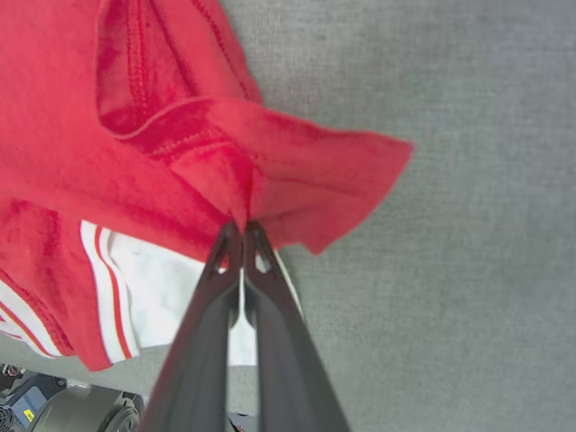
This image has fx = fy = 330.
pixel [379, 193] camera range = 144 mm.
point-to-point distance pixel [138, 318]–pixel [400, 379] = 141 mm.
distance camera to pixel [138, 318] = 164 mm.
